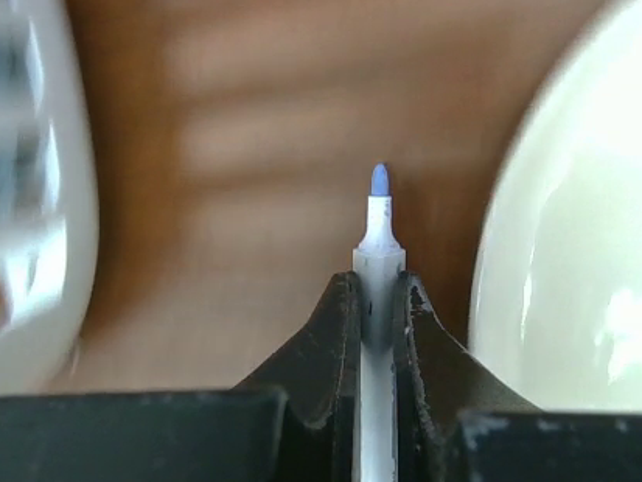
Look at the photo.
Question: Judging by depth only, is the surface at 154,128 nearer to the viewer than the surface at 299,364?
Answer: no

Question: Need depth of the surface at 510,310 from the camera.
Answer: Depth: 138 mm.

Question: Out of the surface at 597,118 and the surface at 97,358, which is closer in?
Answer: The nearer one is the surface at 597,118.

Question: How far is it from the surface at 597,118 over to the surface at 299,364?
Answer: Estimated: 85 mm.

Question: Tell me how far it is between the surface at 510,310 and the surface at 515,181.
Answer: My estimate is 30 mm.

